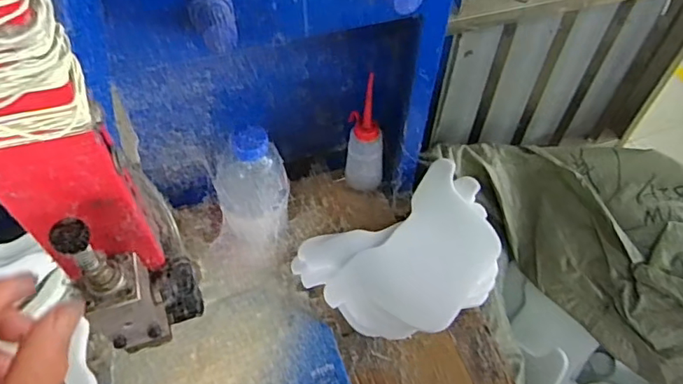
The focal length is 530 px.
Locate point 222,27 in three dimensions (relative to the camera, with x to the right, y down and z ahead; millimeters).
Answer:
(-92, -127, 408)

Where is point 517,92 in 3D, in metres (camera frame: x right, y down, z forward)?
(0.308, -0.173, 0.921)

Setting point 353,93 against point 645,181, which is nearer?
point 353,93

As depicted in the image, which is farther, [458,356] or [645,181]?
[645,181]

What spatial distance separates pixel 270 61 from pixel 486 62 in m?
0.36

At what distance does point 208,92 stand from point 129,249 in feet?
1.14

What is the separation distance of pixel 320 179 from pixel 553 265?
40.3 cm

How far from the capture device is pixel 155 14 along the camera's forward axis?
42.2cm

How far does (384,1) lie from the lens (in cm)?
47.5

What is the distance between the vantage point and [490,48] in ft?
2.59

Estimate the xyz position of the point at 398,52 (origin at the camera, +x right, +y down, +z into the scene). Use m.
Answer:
(0.073, -0.179, 0.675)

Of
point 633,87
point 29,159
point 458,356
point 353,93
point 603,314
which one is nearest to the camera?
point 29,159

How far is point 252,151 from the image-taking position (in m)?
0.57

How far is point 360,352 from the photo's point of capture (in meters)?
0.61

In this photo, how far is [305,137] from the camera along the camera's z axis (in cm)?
76.3

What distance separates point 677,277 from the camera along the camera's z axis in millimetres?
773

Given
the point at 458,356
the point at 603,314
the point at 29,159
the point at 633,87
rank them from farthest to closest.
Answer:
the point at 633,87
the point at 603,314
the point at 458,356
the point at 29,159

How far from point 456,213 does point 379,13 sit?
29.4 cm

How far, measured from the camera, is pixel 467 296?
2.090 ft

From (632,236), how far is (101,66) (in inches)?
30.54

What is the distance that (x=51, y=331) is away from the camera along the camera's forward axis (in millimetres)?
235

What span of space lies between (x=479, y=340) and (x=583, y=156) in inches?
17.21

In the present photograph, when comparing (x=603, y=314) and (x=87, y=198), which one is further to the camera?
(x=603, y=314)
